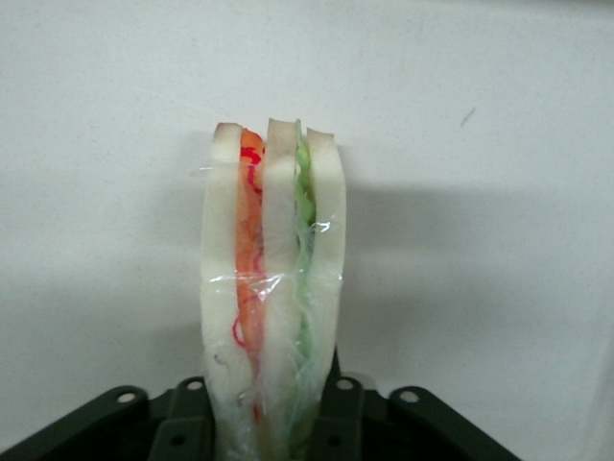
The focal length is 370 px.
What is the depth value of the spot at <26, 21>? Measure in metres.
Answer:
0.156 m.
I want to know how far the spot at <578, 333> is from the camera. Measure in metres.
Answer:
0.208 m.
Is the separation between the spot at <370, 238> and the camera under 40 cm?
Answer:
Yep.
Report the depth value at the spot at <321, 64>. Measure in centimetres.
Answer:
16.8 cm.
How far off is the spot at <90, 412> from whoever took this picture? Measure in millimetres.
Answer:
103 mm.
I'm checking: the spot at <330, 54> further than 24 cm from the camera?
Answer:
Nope.
